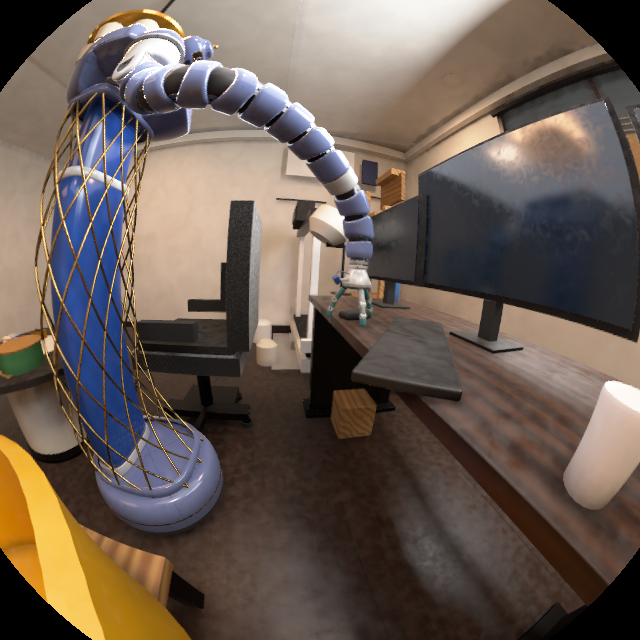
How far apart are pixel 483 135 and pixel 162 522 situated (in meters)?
3.584

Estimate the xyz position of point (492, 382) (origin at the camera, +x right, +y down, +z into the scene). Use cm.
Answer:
(29.3, 10.6, 31.8)

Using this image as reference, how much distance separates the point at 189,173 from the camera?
2.600 meters

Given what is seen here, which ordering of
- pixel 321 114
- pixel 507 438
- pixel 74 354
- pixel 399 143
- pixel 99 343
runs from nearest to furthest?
pixel 507 438
pixel 74 354
pixel 99 343
pixel 321 114
pixel 399 143

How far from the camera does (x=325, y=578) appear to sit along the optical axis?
43.2 cm

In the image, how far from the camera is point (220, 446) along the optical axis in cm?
104.7

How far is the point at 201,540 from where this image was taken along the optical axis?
0.505 m

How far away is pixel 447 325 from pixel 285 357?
177.6 centimetres

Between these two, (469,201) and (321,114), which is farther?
(321,114)

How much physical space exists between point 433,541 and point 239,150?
4.212 m

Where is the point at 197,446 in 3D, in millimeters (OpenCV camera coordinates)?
(-480, 496, 750)

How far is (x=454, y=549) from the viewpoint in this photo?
475mm

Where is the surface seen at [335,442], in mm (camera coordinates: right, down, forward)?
(85, 674, 1182)

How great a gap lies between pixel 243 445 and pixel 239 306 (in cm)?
73.9

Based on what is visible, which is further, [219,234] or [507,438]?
[219,234]

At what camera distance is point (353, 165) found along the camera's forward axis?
286.7 cm

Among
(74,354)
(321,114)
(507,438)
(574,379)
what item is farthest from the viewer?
(321,114)

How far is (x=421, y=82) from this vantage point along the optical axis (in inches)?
53.02

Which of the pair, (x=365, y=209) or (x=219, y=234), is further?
(x=219, y=234)

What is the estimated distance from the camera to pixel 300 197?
9.811ft

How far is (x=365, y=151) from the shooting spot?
9.569 feet

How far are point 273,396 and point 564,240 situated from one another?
1741mm

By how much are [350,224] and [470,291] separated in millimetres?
416
